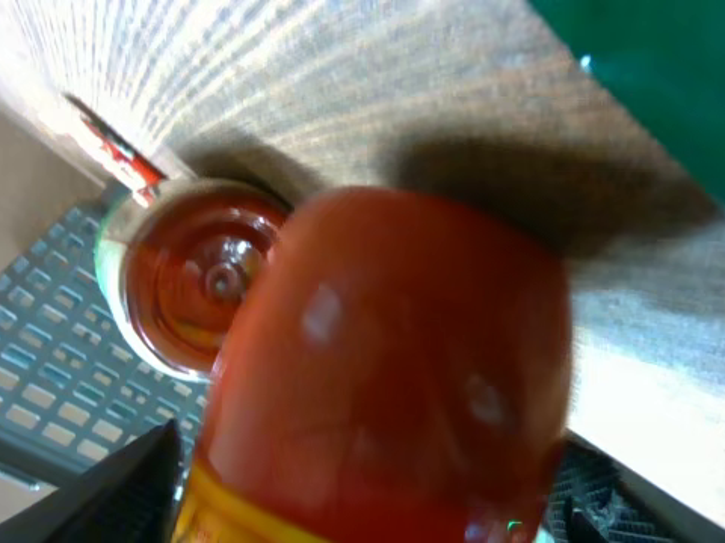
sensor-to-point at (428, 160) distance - 8 centimetres.
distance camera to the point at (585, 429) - 19 centimetres.
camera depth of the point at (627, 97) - 5 centimetres.
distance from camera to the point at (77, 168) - 78 centimetres.
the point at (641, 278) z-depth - 7 centimetres.
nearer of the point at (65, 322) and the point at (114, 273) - The point at (114, 273).
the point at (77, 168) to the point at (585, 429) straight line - 83 centimetres.
